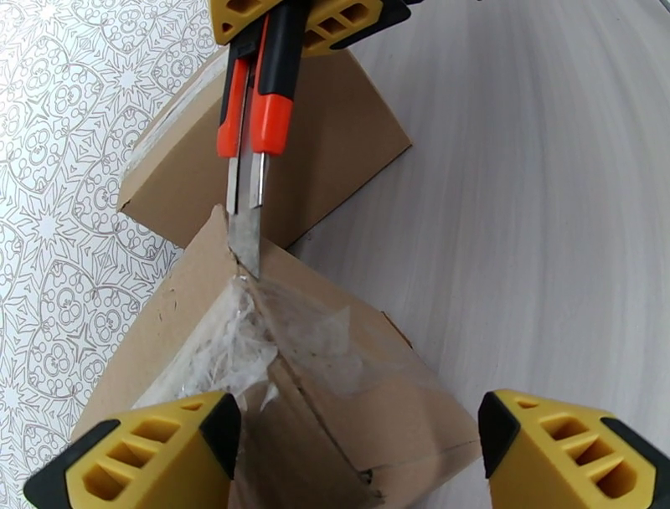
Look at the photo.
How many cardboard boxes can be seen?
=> Two boxes
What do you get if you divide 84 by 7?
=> Twelve
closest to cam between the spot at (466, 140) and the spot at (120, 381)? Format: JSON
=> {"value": "spot at (120, 381)"}
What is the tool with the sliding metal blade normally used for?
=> Cutting things like cardboard or tape
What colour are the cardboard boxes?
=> Brown
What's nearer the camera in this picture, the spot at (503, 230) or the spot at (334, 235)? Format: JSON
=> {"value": "spot at (503, 230)"}
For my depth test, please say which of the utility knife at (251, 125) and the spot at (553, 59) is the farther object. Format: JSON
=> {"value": "spot at (553, 59)"}
